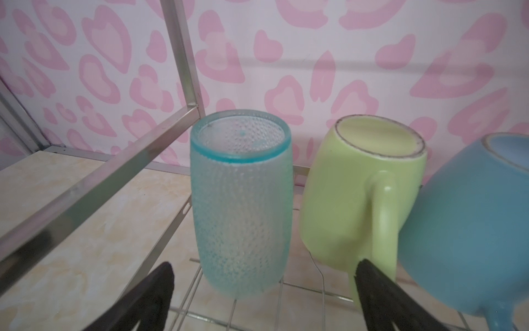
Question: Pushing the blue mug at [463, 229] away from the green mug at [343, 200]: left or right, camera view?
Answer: right

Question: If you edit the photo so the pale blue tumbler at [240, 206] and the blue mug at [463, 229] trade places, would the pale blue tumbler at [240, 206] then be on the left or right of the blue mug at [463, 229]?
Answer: right

